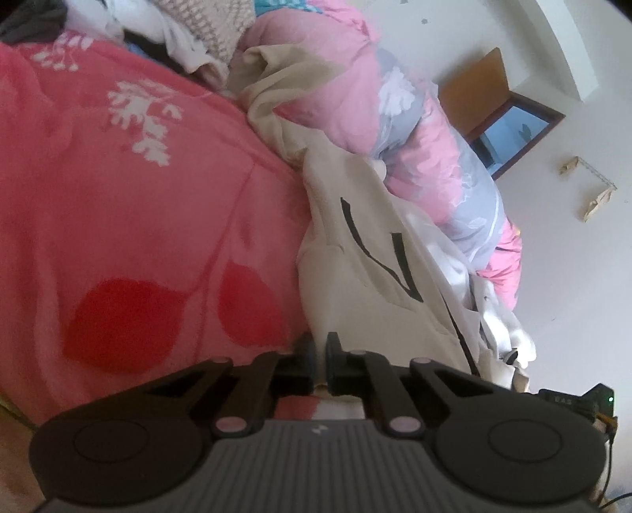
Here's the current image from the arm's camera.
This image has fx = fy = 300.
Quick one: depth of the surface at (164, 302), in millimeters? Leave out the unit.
115

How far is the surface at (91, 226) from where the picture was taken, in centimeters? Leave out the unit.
10.3

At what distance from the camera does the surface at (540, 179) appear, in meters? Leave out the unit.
1.693

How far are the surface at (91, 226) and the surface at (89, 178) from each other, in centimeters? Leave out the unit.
3.3

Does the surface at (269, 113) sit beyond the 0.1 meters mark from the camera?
Yep

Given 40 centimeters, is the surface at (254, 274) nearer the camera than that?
Yep

